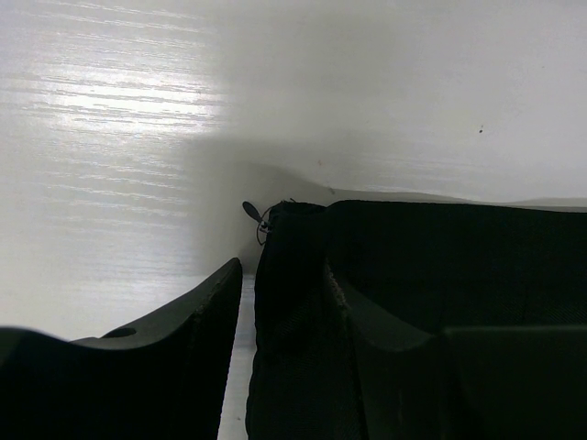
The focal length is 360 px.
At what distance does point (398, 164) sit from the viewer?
14.5 centimetres

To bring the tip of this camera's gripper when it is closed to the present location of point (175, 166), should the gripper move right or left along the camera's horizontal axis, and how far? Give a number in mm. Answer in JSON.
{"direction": "left", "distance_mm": 39}

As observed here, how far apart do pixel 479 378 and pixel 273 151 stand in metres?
0.117

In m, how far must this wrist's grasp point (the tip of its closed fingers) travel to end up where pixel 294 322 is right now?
0.027

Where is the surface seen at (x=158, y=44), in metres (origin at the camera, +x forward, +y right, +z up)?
(0.121, -0.046, 0.061)

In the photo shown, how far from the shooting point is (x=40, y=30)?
117mm

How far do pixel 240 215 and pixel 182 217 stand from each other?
23mm

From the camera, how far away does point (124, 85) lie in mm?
125

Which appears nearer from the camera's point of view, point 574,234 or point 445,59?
point 445,59

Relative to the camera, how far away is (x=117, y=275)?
149 millimetres

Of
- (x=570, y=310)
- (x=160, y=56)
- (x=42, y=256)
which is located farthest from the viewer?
(x=570, y=310)

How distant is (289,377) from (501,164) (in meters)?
0.130

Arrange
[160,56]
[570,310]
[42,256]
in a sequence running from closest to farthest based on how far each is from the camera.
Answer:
[160,56], [42,256], [570,310]

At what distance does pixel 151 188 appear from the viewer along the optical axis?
0.453 feet

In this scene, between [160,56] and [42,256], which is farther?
[42,256]

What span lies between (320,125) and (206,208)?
0.180 ft

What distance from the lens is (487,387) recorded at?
1.21 inches

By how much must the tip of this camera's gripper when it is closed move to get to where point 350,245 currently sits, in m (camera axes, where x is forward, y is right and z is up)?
(0.000, 0.030, 0.008)

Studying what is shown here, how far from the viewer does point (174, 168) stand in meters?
0.136

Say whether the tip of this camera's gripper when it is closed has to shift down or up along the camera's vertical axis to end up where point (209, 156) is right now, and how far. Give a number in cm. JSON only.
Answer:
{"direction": "up", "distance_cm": 4.2}

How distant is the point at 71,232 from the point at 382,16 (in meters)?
0.142

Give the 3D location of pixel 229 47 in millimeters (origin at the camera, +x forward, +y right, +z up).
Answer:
(124, -22, 61)

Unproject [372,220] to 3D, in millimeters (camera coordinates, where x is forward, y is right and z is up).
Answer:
(148, 32, 1)

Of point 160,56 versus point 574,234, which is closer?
point 160,56

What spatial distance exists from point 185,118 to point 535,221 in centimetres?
15.2

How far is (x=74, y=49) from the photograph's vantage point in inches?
4.70

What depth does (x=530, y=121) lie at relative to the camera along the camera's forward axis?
144 millimetres
